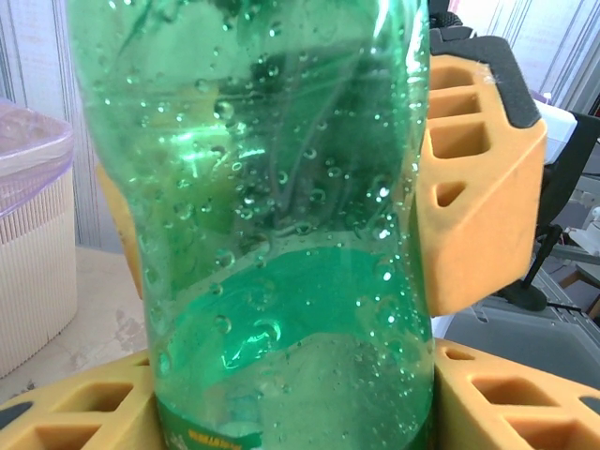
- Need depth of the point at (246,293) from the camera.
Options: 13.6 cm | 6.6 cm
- 6.6 cm
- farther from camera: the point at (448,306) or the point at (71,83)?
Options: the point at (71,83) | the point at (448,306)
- the point at (71,83)
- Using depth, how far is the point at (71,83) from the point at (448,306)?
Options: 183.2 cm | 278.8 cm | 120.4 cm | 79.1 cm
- 79.1 cm
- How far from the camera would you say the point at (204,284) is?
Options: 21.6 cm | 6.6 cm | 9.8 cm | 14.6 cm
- 6.6 cm
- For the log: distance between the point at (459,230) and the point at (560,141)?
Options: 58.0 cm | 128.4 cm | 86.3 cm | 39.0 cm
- 39.0 cm
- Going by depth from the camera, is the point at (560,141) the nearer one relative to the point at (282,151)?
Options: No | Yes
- No
